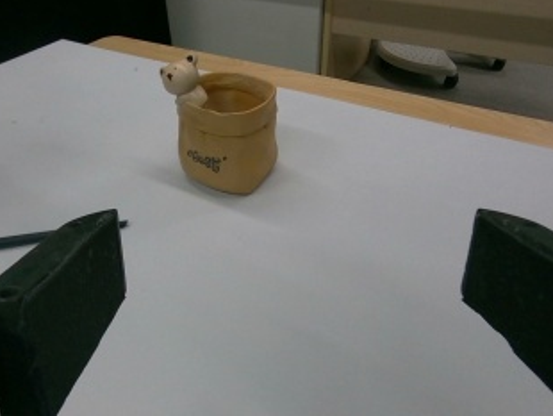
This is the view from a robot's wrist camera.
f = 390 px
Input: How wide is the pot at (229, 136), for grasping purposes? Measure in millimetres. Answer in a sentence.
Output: The pot at (229, 136) is roughly 80 mm across.
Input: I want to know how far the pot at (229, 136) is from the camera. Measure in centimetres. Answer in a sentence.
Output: The range from the camera to the pot at (229, 136) is 28.3 cm.
